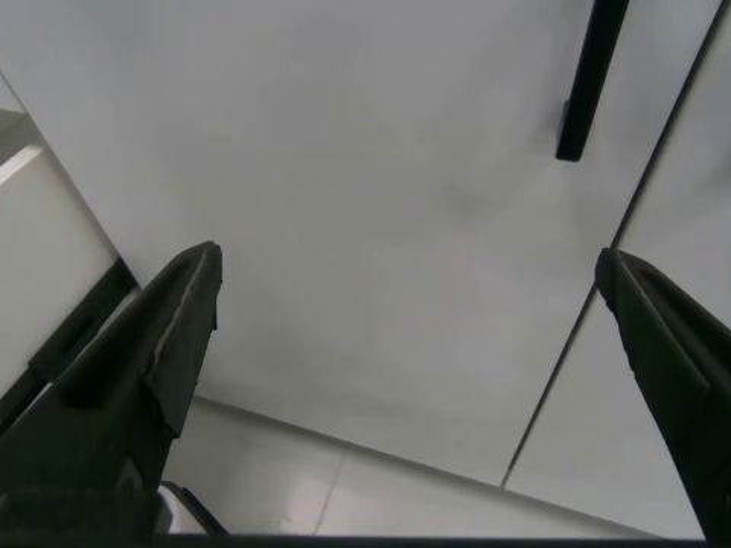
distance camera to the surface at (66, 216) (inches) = 17.0
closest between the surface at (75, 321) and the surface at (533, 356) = surface at (533, 356)
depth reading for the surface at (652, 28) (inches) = 7.5
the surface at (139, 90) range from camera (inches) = 12.2
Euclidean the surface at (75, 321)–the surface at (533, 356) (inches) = 16.0
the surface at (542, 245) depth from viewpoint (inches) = 11.1
